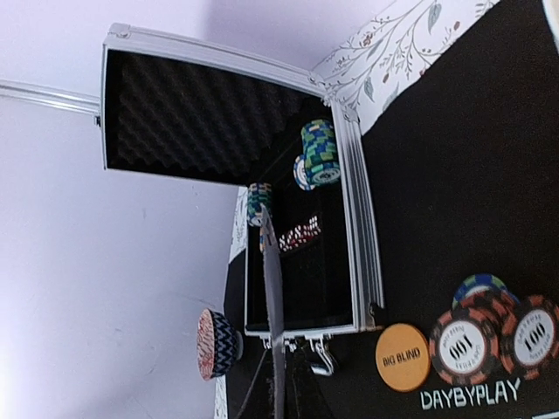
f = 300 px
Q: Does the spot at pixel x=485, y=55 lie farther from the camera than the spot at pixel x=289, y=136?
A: no
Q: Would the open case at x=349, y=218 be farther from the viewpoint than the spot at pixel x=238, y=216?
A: no
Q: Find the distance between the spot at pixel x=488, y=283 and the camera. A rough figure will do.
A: around 13 centimetres
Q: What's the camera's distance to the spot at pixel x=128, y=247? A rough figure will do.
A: around 53 centimetres
